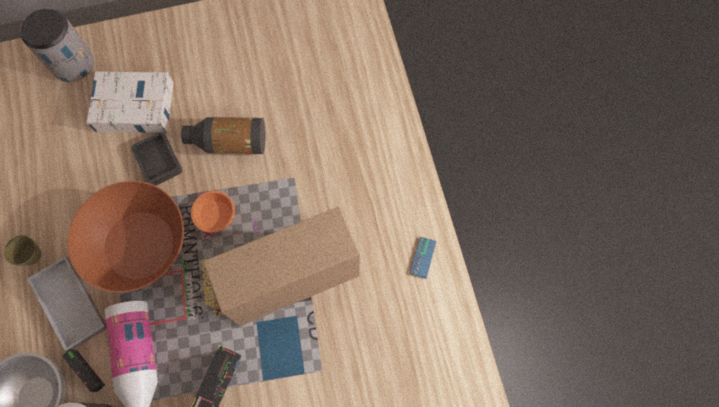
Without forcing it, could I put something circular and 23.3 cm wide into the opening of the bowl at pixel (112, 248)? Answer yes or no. no
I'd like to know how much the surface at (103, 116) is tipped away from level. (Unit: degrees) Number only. 0
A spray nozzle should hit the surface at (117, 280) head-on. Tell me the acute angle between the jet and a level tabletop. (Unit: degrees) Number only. 33
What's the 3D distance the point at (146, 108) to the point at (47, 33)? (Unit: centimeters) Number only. 18.2
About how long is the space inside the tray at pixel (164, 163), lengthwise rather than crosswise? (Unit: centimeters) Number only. 6.6
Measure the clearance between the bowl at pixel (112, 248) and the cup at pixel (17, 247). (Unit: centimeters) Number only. 6.6
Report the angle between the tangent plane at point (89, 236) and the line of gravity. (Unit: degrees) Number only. 30
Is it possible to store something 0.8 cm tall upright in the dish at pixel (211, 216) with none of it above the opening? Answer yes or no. yes
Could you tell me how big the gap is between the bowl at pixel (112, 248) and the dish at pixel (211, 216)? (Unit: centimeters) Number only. 2.4
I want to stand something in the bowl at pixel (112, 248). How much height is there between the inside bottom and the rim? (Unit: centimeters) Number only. 5.8
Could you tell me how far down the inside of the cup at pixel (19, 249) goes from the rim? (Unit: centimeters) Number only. 3.0
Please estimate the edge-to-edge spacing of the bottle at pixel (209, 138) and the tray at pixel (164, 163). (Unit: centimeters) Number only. 2.2
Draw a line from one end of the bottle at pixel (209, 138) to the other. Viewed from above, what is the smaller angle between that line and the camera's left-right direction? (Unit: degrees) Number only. 1
